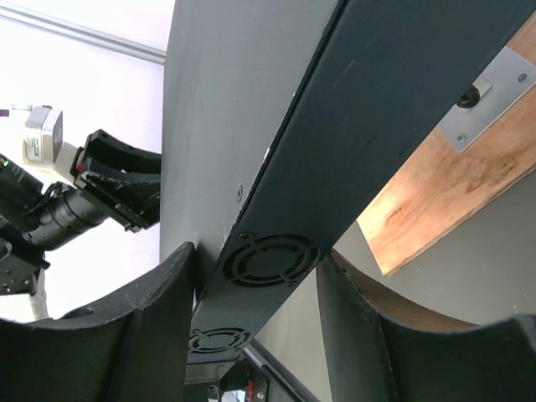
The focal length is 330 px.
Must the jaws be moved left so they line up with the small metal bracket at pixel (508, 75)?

no

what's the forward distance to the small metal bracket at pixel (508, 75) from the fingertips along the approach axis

222 millimeters

